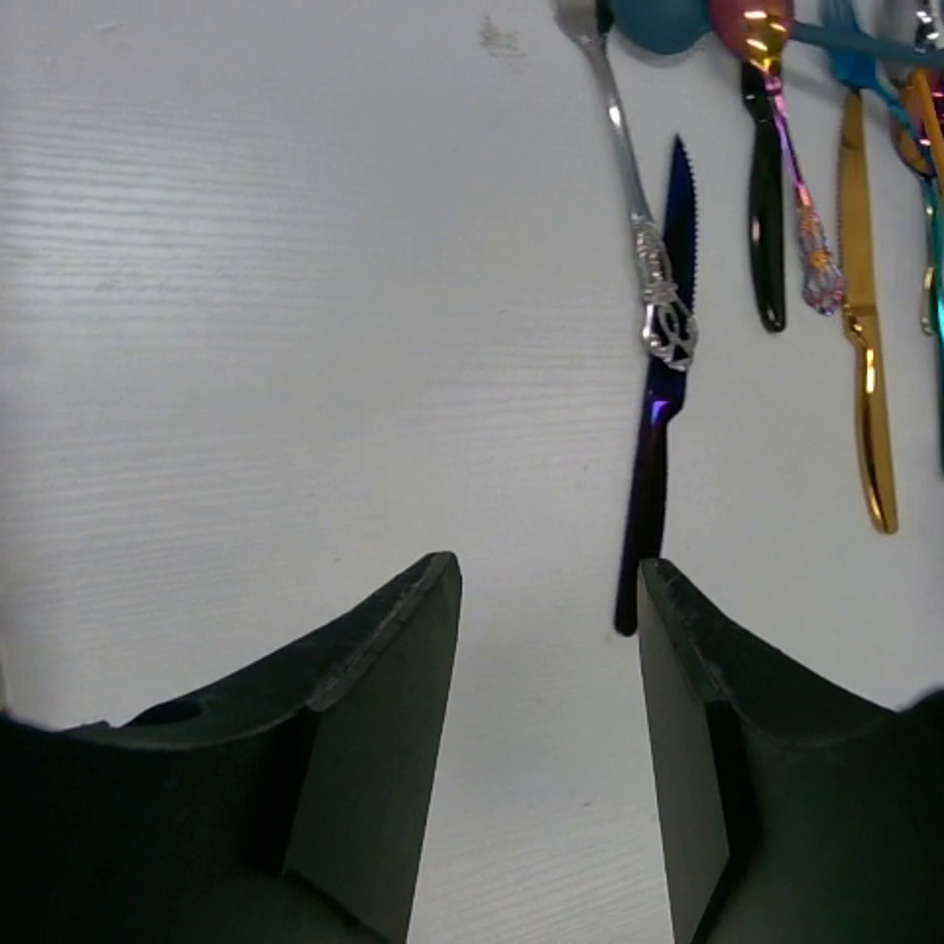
Prompt: Which thirds line could the gold knife at (862, 323) reach without crossing the centre of the frame: right or left?
a) right
b) left
Response: a)

Prompt: Which way, left or right in the camera view, would the chopstick at (941, 146) need to slide to close the horizontal gap with the silver fork at (669, 335)?
a) right
b) left
Response: b)

Prompt: If paper is unrolled rightward across the image from beyond both, which of the gold knife at (862, 323) or the blue knife at (665, 384) vanishes under it first?
a) the gold knife
b) the blue knife
Response: b)

Prompt: If one person said the chopstick at (941, 146) is left of the blue knife at (665, 384) and another said the blue knife at (665, 384) is left of the chopstick at (941, 146), which claim would be right, the second claim or the first claim?
a) the first claim
b) the second claim
Response: b)

